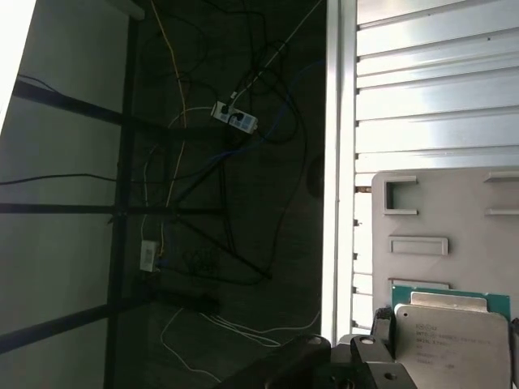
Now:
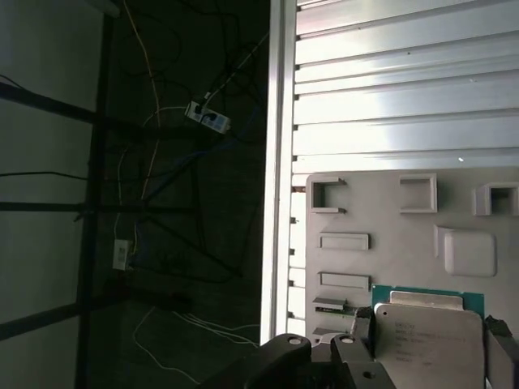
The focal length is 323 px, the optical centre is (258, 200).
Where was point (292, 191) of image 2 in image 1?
[355, 192]
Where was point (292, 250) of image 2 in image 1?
[355, 255]
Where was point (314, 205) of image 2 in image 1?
[387, 206]
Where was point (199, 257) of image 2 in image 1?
[228, 259]
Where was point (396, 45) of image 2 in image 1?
[474, 31]
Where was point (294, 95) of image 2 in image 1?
[356, 88]
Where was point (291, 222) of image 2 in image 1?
[354, 224]
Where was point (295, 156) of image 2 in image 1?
[357, 154]
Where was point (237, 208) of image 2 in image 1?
[266, 209]
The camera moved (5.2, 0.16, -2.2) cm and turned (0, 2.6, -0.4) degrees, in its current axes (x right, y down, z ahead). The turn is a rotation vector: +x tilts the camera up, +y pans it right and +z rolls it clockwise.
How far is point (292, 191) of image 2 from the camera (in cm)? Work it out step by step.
Match in image 1: (355, 192)
Lens distortion: small
Corrected for the turn = (355, 192) rotated by (0, -2.6, 0.4) degrees = (339, 193)
Disparity in x = 339 - 292 = 47 px
Pixels from centre = 339 - 258 = 81 px
Depth = (focal length * move right - pixels from centre * move ahead) / disparity = (323 * 5.2 - 81 * (-2.2)) / 47 = (1679.6 - (-178.2)) / 47 = 1857.8 / 47 = 39.5 cm
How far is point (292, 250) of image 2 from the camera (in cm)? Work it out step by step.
Match in image 1: (355, 255)
Lens distortion: small
Corrected for the turn = (355, 255) rotated by (0, -2.6, 0.4) degrees = (339, 255)
Disparity in x = 339 - 292 = 47 px
Pixels from centre = 339 - 258 = 81 px
Depth = (focal length * move right - pixels from centre * move ahead) / disparity = (323 * 5.2 - 81 * (-2.2)) / 47 = (1679.6 - (-178.2)) / 47 = 1857.8 / 47 = 39.5 cm
